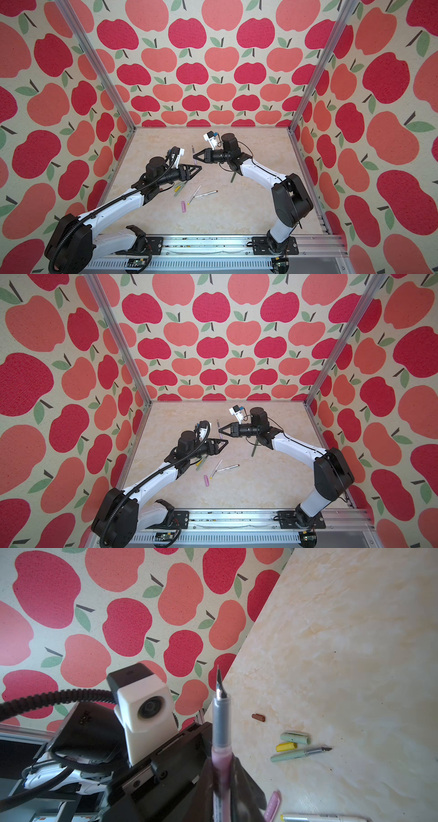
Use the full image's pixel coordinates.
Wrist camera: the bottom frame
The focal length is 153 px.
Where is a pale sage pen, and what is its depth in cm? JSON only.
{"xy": [298, 753], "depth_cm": 27.9}
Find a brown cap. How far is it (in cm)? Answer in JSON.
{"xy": [258, 717], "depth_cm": 39.2}
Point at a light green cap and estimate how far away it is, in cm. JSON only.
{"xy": [295, 738], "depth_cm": 29.1}
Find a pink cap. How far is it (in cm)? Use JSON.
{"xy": [273, 805], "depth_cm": 28.6}
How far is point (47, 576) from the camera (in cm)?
42.0
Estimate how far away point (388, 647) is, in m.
0.229
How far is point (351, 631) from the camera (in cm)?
28.1
